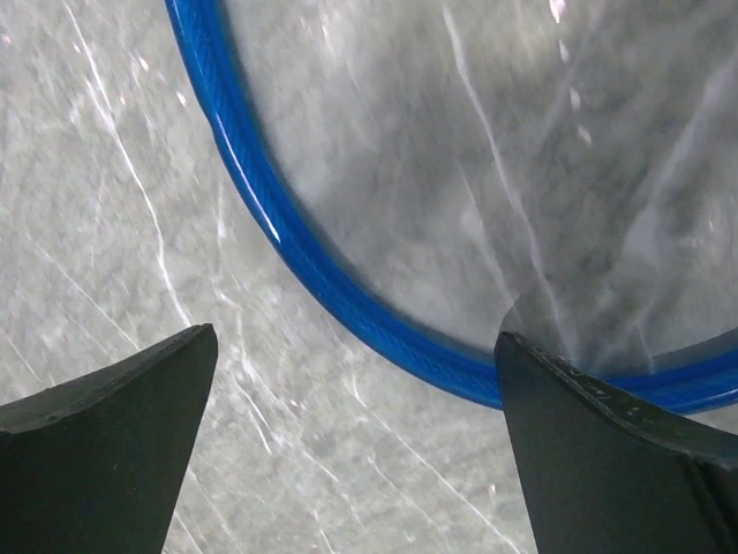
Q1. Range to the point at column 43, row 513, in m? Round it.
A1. I'd estimate 0.07 m.

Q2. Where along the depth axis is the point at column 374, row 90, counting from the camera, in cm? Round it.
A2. Somewhere near 13 cm.

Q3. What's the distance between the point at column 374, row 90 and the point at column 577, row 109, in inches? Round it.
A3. approx 2 in

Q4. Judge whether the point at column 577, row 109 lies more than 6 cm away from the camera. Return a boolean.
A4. true

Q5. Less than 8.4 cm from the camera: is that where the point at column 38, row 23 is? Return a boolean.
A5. false

